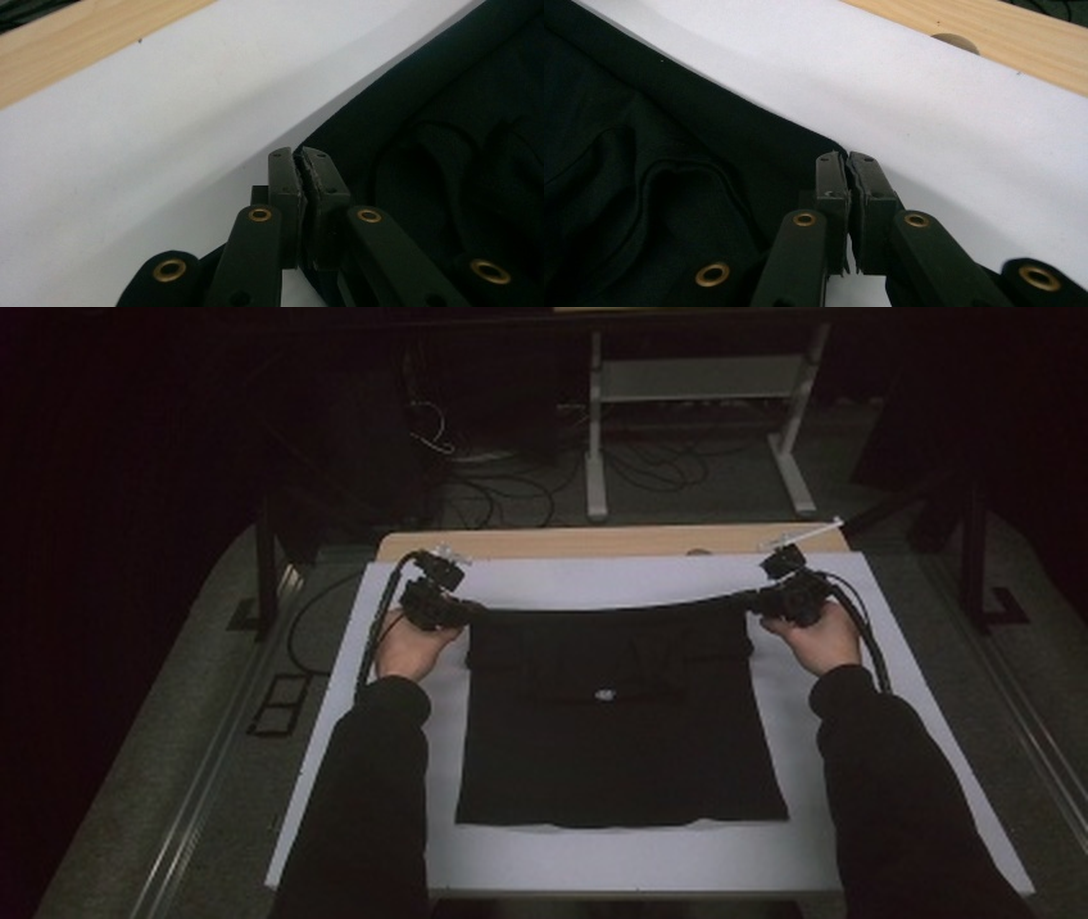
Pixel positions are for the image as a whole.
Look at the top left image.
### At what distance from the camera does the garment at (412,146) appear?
165 mm

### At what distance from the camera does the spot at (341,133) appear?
165 mm

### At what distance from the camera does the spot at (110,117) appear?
180 mm

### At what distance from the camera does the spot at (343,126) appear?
167 mm

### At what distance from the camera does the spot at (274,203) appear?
81 mm

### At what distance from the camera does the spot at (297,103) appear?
185 mm

